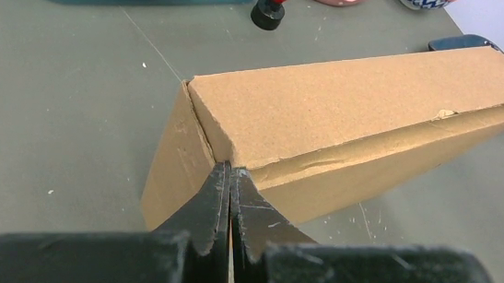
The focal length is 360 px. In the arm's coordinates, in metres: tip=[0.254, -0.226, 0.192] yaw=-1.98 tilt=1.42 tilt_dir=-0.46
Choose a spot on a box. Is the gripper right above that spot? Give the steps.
Box: pixel (327, 135)
Going straight down, the gripper lands at: (230, 172)
Error right in the picture: about 0.043 m
Error up in the picture: about 0.021 m
Picture right, in the arm's axes = (cos(yaw), sin(yaw)) = (cos(-1.98), sin(-1.98)) = (-0.398, -0.917)
Picture up, in the arm's axes = (-sin(yaw), cos(yaw)) = (0.917, -0.398)
Move = error right * picture right + error up * picture up = 0.043 * (-0.398, -0.917) + 0.021 * (0.917, -0.398) = (0.002, -0.048) m
Target = tip + move = (0.254, -0.226) + (0.002, -0.048) = (0.256, -0.274) m
Distance to move = sqrt(0.002^2 + (-0.048)^2) = 0.048 m
Lined up (within 0.02 m)? 0.048 >= 0.02, so no
